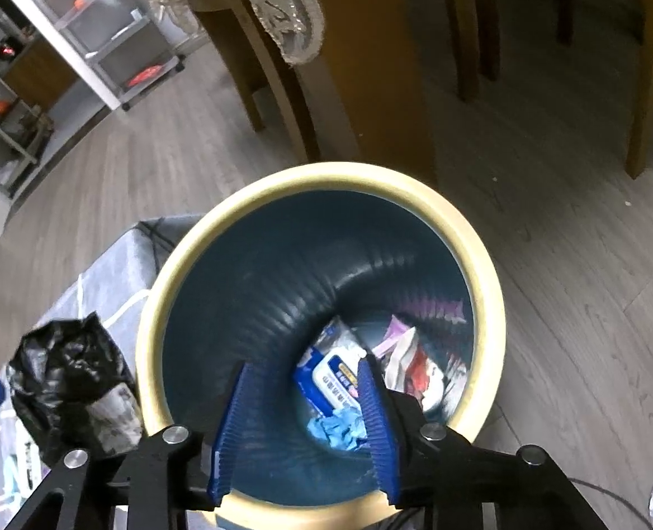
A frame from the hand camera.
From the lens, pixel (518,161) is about 20.5 inches away.
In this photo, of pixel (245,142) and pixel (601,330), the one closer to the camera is pixel (601,330).
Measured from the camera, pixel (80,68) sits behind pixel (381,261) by 30.7 inches.
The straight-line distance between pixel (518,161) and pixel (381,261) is 15.2 inches.
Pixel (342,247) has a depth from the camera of 12.9 inches.
